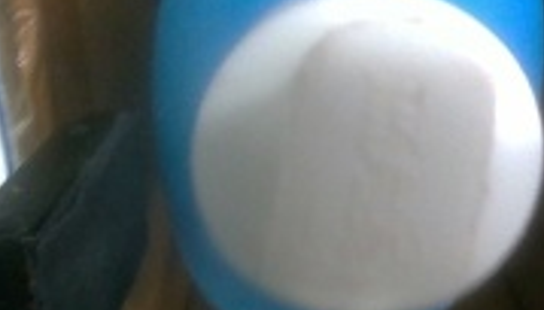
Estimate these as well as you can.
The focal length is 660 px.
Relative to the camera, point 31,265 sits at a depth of 6.6 cm.
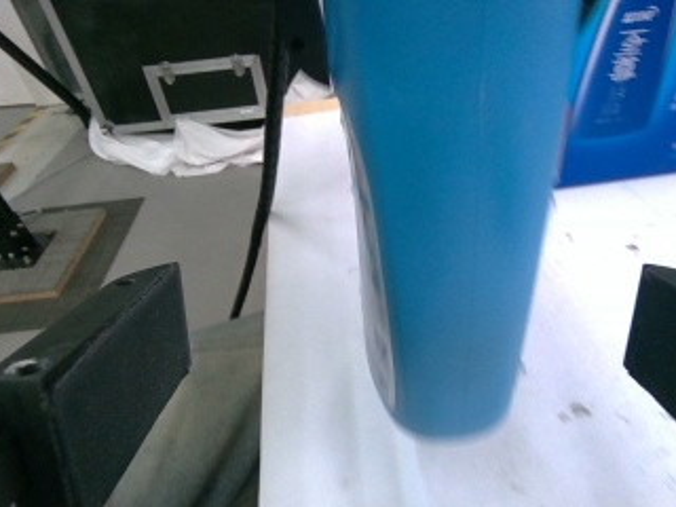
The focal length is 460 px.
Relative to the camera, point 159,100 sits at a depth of 169.2 cm.
